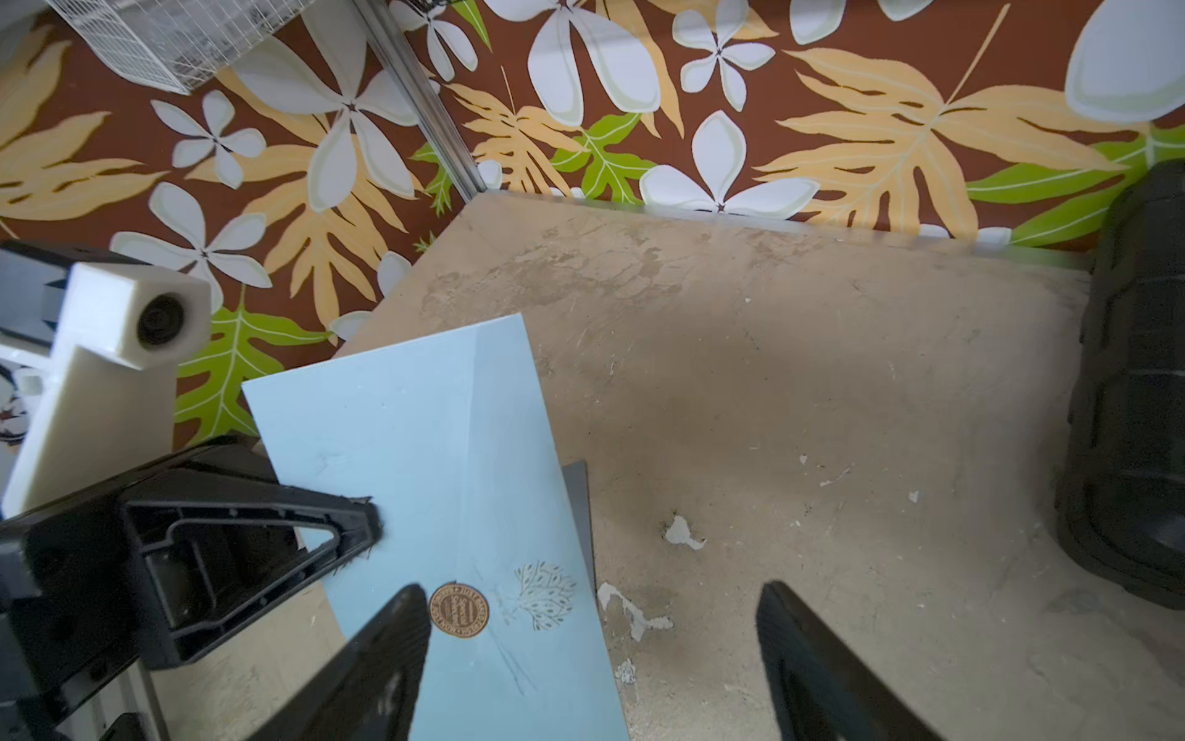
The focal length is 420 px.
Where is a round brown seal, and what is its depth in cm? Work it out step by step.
Pixel: (458, 609)
Endpoints: (449, 635), (468, 585)
Size in the image = sqrt((468 - 449)^2 + (635 - 585)^2) = 53 px
Actual size: about 2.3 cm
Distance = focal length * actual size / size in the image = 420 * 2.3 / 53 = 18.2 cm
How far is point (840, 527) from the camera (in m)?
0.298
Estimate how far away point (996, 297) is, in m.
0.348
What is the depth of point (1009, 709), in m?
0.228
